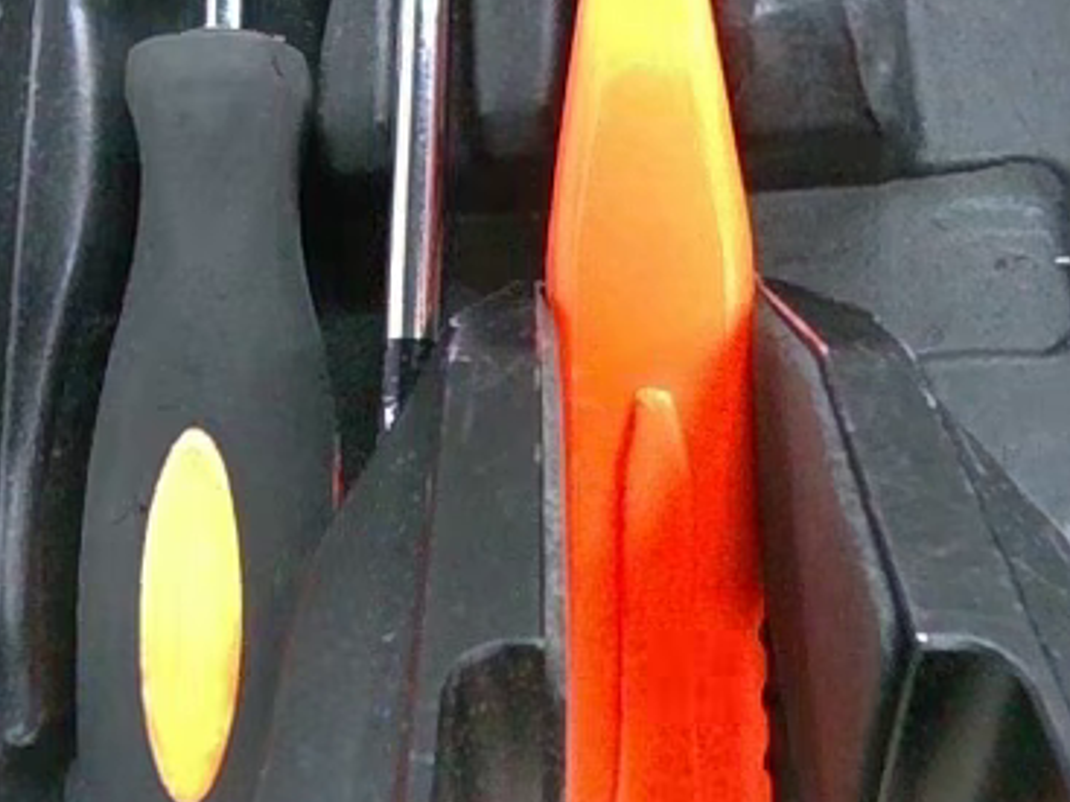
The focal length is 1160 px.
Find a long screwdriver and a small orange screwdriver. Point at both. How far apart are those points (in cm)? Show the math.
Long screwdriver: pixel (208, 511), depth ≈ 8.9 cm
Small orange screwdriver: pixel (648, 234), depth ≈ 8.7 cm
Offset in the image plane ≈ 4.0 cm
Depth offset = 8.9 − 8.7 = 0.2 cm
Total distance = √(offset in the image plane² + depth offset²) = √(4.0² + 0.2²) = 4.0 cm
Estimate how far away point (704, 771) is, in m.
0.082
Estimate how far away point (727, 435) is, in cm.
8.5
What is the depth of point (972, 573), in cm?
6.4
